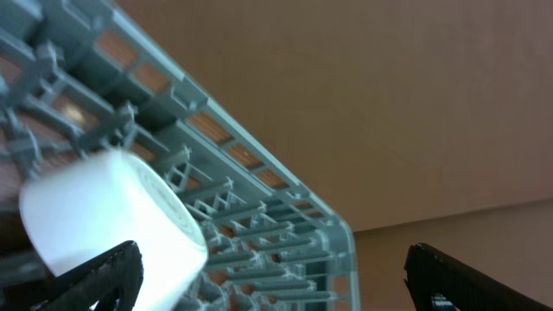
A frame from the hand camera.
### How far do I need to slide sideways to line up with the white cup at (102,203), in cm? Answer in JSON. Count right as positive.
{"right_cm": -9.4}

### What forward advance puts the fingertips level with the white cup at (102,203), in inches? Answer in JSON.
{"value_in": 2.1}

